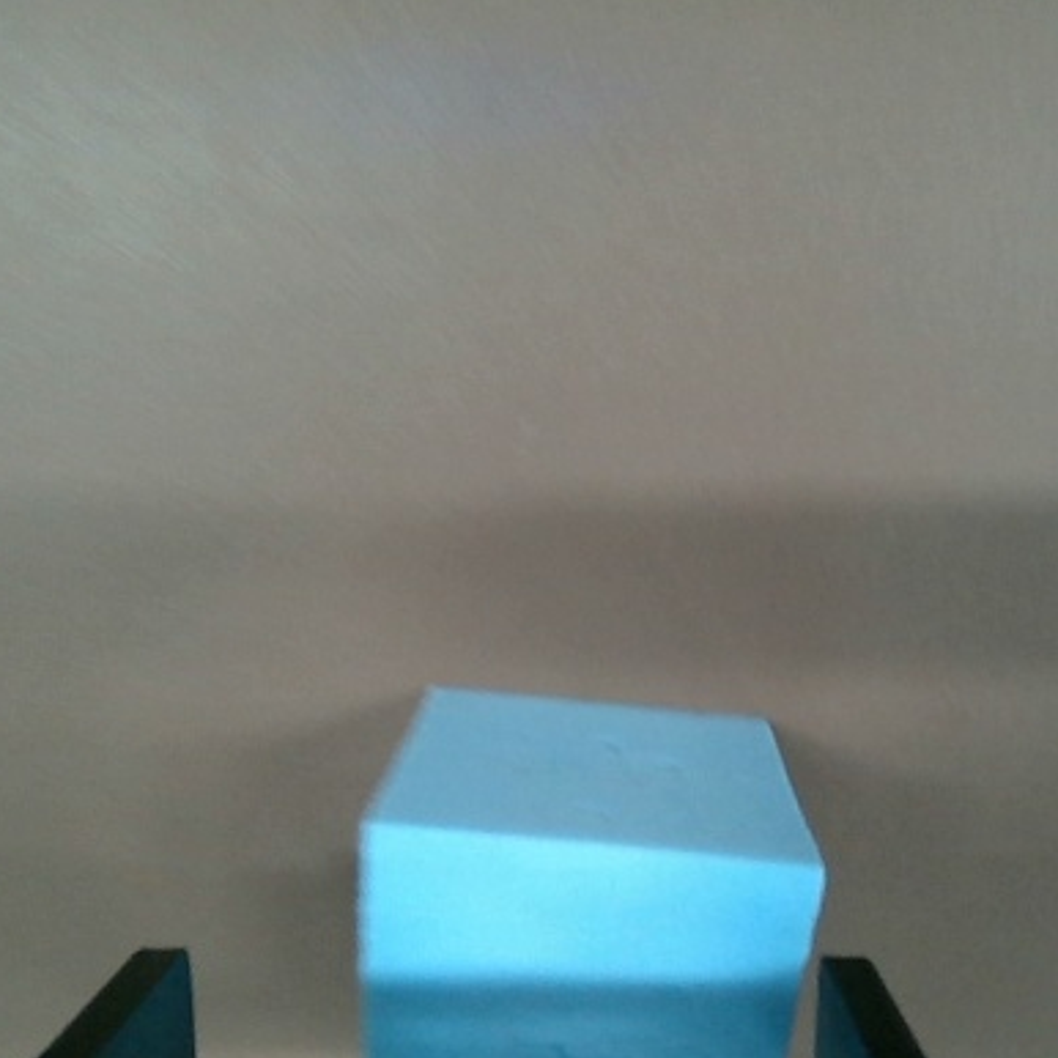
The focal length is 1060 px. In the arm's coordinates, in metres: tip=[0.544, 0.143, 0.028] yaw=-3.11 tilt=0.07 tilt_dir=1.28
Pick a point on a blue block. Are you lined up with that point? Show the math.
Blue block: at (593, 875)
Going straight down, the gripper lands at: (515, 979)
Offset right in the image ≈ 0.013 m
Offset up in the image ≈ 0.029 m
Image right, in the arm's axes = (cos(yaw), sin(yaw)) = (cos(-3.11), sin(-3.11)) = (-1.000, -0.032)
Image up, in the arm's axes = (-sin(yaw), cos(yaw)) = (0.032, -1.000)
Move = offset right × image right + offset up × image up = 0.013 × (-1.000, -0.032) + 0.029 × (0.032, -1.000) = (-0.012, -0.029) m
Goal = tip + move = (0.544, 0.143) + (-0.012, -0.029) = (0.532, 0.114) m
Distance to move = √((-0.012)² + (-0.029)²) = 0.031 m
Lined up (within 0.02 m)? 0.031 ≥ 0.02, so no
